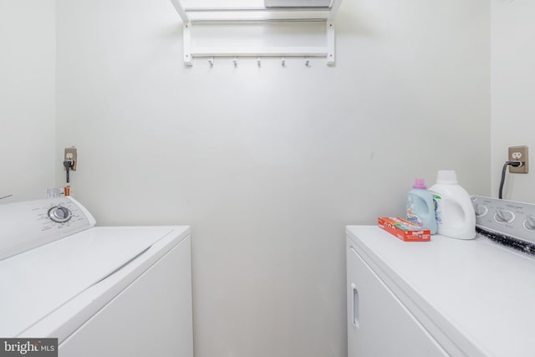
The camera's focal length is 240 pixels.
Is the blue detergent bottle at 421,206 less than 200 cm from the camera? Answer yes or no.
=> Yes
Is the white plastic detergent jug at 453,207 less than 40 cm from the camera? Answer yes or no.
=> No
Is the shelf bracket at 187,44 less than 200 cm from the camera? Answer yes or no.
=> Yes
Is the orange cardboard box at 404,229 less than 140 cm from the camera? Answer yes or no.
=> Yes
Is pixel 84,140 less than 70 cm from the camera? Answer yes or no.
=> No
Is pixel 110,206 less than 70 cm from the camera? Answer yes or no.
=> No
